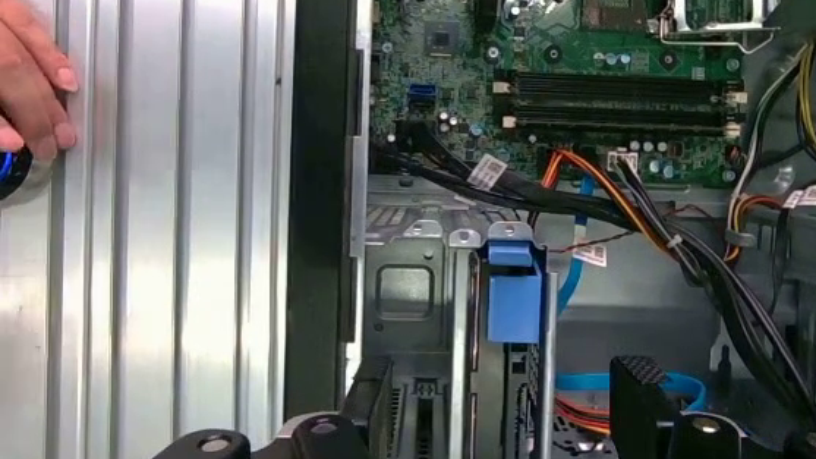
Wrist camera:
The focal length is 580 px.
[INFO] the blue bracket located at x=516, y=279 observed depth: 23 centimetres
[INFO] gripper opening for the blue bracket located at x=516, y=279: 2 centimetres
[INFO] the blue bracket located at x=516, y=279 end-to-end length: 4 centimetres
